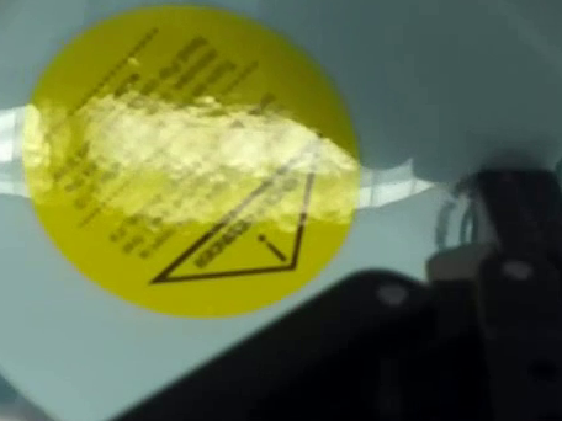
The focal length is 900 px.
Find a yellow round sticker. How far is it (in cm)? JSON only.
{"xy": [192, 163], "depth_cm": 17.2}
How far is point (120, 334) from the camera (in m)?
0.188
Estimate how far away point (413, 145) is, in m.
0.169
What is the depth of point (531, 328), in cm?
10.7
